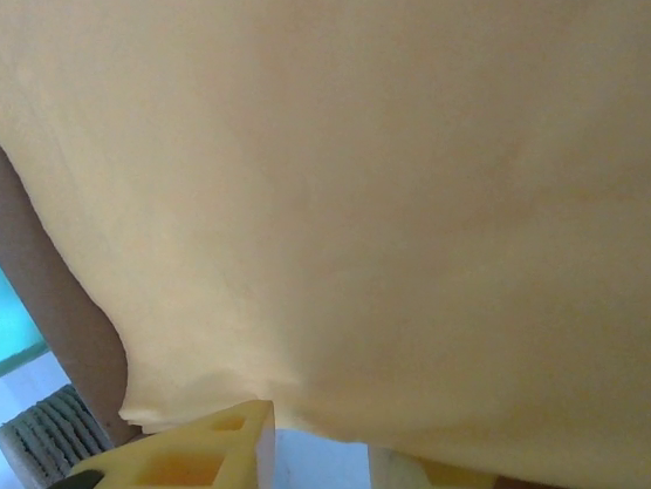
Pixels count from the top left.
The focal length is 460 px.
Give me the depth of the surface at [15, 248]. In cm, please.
15.9 centimeters

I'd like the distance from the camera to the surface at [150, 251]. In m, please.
0.121 meters

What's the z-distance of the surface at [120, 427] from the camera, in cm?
16.9 centimeters

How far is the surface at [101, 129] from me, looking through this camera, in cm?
11.2 centimeters

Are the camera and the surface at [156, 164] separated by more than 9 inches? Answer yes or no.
No

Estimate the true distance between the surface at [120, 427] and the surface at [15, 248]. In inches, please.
3.0 inches

